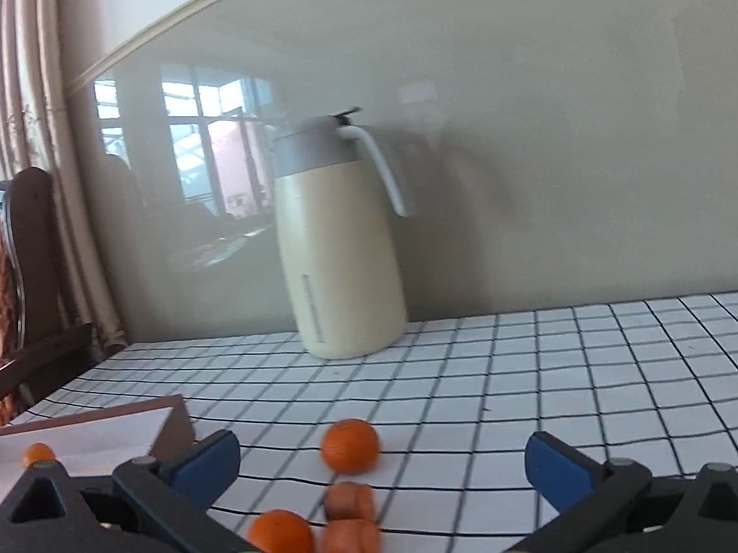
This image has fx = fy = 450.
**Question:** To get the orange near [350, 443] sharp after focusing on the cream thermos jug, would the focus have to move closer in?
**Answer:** yes

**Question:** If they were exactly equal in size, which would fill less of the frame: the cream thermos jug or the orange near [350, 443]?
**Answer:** the cream thermos jug

